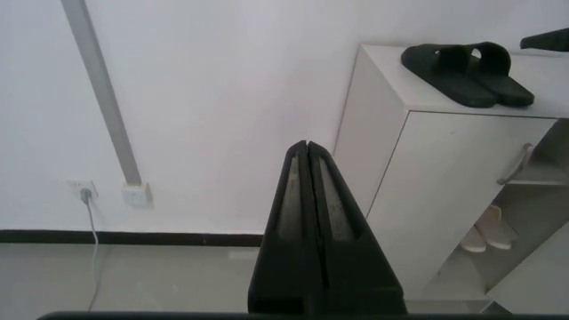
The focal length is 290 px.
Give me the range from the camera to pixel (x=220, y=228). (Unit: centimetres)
Somewhere near 67.4 centimetres.
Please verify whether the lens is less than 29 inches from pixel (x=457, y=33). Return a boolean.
true
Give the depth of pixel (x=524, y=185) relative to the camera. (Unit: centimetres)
It's 51.2 centimetres away.
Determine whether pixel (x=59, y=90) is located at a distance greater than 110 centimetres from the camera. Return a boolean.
false
